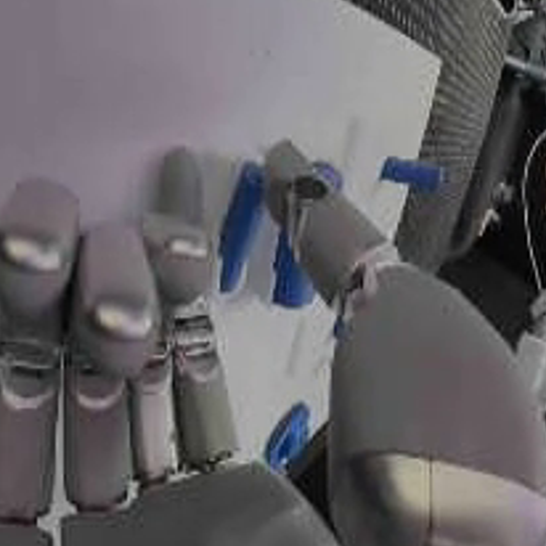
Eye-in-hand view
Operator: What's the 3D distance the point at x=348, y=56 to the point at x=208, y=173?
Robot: 11.0 cm
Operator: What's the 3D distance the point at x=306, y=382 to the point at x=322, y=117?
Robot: 21.9 cm
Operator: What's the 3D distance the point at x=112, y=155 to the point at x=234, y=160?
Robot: 6.1 cm
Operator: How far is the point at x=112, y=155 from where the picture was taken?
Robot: 11.4 cm
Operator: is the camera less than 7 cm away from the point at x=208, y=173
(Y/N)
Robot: N
